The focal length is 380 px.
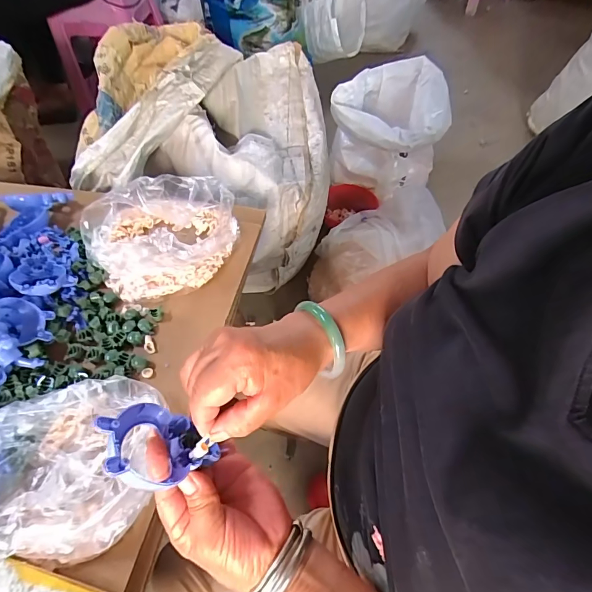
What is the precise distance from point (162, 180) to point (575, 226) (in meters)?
0.493

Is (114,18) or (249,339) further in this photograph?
(114,18)

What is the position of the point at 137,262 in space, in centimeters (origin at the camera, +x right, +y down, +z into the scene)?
(-21.3, -4.5, 51.1)

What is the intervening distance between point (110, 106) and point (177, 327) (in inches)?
18.25

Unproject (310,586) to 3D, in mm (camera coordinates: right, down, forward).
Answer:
(10, 203, 264)

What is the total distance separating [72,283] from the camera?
512 mm

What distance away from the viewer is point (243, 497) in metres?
0.291

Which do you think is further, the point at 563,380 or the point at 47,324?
the point at 47,324

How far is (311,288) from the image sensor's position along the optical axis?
1.029 metres

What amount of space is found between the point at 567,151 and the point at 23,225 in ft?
2.213

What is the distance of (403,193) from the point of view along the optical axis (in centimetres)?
109.7

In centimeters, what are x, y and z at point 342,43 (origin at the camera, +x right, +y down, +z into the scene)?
(19.0, -104.2, 156.5)

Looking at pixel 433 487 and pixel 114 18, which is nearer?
pixel 433 487

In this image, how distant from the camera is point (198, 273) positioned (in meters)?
0.530

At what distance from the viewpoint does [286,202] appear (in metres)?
0.705

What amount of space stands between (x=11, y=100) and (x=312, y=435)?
103.8 cm

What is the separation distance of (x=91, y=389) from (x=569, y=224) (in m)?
0.432

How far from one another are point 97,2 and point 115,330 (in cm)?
113.4

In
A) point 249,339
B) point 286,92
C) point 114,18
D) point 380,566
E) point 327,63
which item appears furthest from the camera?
point 327,63

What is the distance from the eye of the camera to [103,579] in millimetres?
337

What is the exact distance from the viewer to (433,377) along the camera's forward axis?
0.227m

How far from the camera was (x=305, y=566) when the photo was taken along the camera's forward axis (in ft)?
0.897

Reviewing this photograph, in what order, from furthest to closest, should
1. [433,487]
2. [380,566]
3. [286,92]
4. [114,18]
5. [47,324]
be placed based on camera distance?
[114,18]
[286,92]
[47,324]
[380,566]
[433,487]
